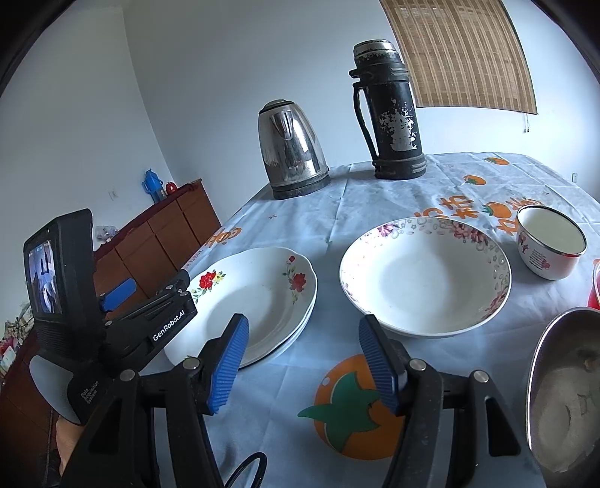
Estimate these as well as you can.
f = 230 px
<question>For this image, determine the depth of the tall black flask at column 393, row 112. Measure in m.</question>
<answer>0.383 m</answer>
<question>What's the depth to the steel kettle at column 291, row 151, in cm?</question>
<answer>50.7 cm</answer>
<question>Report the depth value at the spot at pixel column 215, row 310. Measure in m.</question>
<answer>0.265 m</answer>
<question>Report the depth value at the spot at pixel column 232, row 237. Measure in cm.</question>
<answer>45.1 cm</answer>
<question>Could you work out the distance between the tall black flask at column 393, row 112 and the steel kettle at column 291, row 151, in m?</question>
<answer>0.254 m</answer>
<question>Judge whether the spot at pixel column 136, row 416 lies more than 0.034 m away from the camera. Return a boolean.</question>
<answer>true</answer>
